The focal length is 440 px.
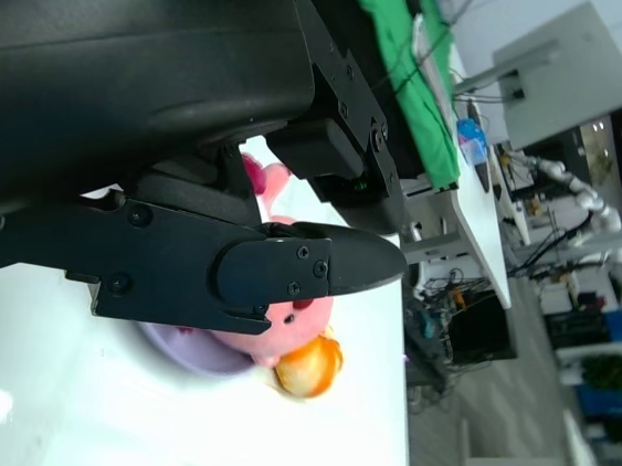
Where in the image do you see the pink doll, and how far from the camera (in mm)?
[288,317], 358 mm

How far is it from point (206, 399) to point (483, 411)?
3693 millimetres

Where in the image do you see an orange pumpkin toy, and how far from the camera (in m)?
[308,366], 0.446 m

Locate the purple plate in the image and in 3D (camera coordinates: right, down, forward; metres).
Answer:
(178, 348), at (-0.100, 0.087, 0.334)

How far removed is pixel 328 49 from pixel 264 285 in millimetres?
65

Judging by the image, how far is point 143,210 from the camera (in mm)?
90

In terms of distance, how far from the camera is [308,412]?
19.39 inches

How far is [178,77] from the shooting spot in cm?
6.5

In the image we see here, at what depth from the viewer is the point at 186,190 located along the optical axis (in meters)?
0.098

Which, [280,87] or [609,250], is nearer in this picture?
[280,87]

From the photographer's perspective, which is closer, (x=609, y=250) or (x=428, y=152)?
(x=428, y=152)

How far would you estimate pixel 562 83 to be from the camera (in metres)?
1.375

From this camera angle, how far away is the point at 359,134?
129 mm

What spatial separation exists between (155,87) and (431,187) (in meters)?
1.122

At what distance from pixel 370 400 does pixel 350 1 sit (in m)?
0.681

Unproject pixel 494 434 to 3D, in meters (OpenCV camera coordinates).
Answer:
(1.514, 1.666, 3.584)

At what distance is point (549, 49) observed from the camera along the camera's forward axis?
58.08 inches

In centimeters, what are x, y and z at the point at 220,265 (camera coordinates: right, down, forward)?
(-2.0, 0.7, 9.8)

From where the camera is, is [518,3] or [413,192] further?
[518,3]

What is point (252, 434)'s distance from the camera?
41.2 cm
